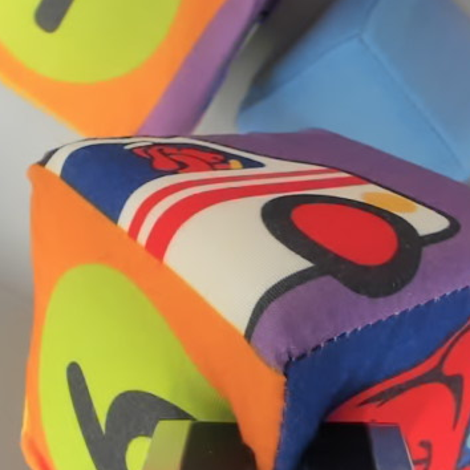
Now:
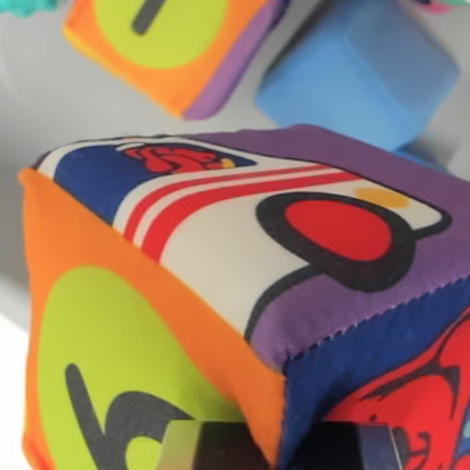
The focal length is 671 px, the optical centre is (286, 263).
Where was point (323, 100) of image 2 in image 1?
[334, 126]
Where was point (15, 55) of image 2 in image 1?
out of view
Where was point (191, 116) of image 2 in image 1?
hidden
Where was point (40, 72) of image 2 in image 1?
out of view
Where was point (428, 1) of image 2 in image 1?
out of view
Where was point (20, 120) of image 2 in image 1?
out of view
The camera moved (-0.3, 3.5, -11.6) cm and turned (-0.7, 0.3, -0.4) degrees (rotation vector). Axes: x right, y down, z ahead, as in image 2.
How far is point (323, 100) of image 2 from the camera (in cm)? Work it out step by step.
Same point in image 1: (334, 126)
Lens distortion: small
With the camera's turn undone = (334, 126) rotated by (0.7, -0.3, 0.4) degrees = (332, 118)
Shift in y = 118 - 100 = 18 px
Pixels from centre = 118 - 263 = -145 px
Depth = (focal length * move down - pixels from centre * move ahead) / shift = (671 * 3.5 - (-145) * (-11.6)) / 18 = (2348.5 - 1682) / 18 = 666.5 / 18 = 37.0 cm
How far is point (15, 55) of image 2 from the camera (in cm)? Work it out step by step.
Same point in image 1: out of view, so can't triangulate
Depth by eye ~ 40.2 cm
